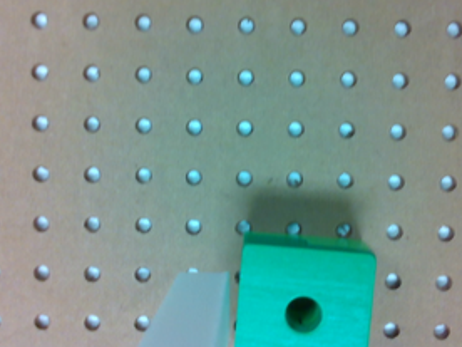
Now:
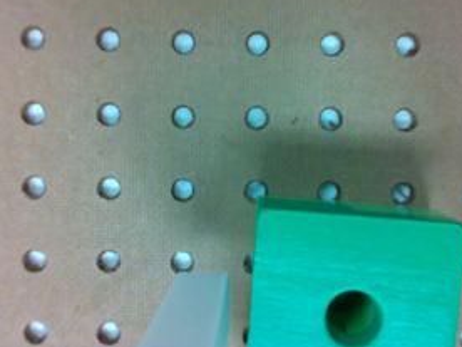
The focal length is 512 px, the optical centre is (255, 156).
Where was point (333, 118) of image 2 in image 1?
[297, 177]
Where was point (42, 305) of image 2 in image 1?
[97, 305]
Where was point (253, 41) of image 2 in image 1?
[242, 126]
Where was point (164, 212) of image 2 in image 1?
[181, 241]
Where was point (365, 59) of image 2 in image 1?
[318, 139]
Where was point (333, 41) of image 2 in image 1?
[297, 125]
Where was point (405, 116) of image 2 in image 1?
[346, 177]
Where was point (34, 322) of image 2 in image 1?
[90, 315]
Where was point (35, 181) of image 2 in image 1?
[93, 220]
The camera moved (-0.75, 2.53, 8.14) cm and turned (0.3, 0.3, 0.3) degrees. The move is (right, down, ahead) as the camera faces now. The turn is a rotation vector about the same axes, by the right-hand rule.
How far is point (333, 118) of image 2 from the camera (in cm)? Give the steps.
In image 1: (297, 177)
Lens distortion: small
Without the rotation = (297, 177) rotated by (-0.3, -0.3, -0.3) degrees = (294, 179)
Disparity in y = 179 - 118 = 61 px
Pixels from centre = 179 - 156 = 23 px
Depth = (focal length × move down - pixels from centre × move ahead) / disparity = (512 × 2.53 - 23 × 8.14) / 61 = (1295.36 - 187.22) / 61 = 1108.14 / 61 = 18.2 cm
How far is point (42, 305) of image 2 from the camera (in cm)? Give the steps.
In image 1: (97, 305)
Lens distortion: small
Without the rotation = (97, 305) rotated by (-0.3, -0.3, -0.3) degrees = (95, 309)
Disparity in x = 95 - 42 = 53 px
Pixels from centre = 95 - 255 = -160 px
Depth = (focal length × move right - pixels from centre × move ahead) / disparity = (512 × (-0.75) - (-160) × 8.14) / 53 = (-384 - (-1302.4)) / 53 = 918.4 / 53 = 17.3 cm
